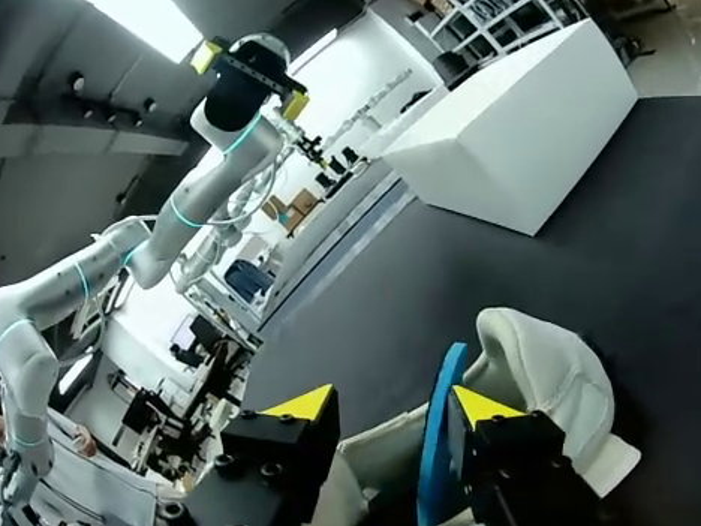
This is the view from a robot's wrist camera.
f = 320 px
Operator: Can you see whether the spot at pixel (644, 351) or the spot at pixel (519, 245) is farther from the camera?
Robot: It would be the spot at pixel (519, 245).
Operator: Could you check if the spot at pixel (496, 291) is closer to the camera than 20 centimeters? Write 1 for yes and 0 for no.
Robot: 0
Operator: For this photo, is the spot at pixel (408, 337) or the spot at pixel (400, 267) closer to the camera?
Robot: Pretty sure it's the spot at pixel (408, 337).
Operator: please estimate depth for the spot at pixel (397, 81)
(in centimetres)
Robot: Around 349.6 centimeters.
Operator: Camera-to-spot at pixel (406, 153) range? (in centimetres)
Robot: The spot at pixel (406, 153) sits about 44.4 centimeters away.
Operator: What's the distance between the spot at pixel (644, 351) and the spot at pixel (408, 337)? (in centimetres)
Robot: I get 26.9 centimeters.
